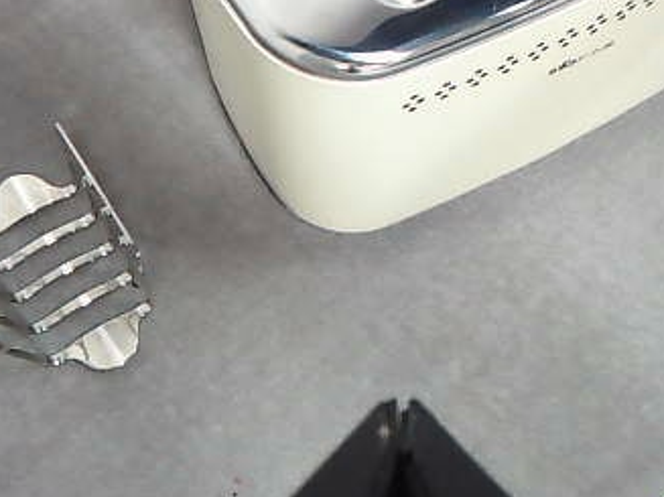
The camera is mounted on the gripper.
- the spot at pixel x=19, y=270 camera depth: 48 cm
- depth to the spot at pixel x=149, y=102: 51 cm
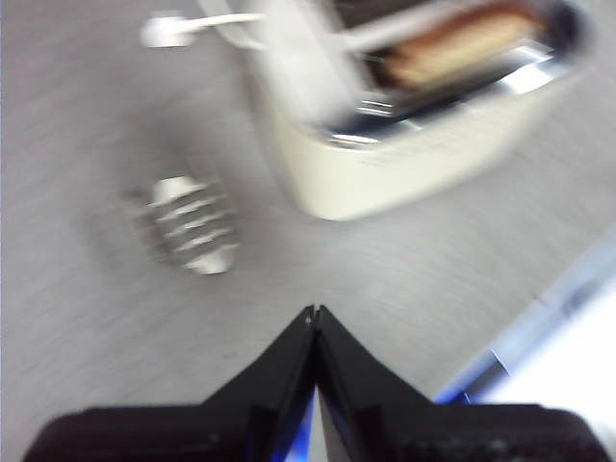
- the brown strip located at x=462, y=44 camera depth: 32 cm
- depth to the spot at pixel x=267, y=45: 32 cm
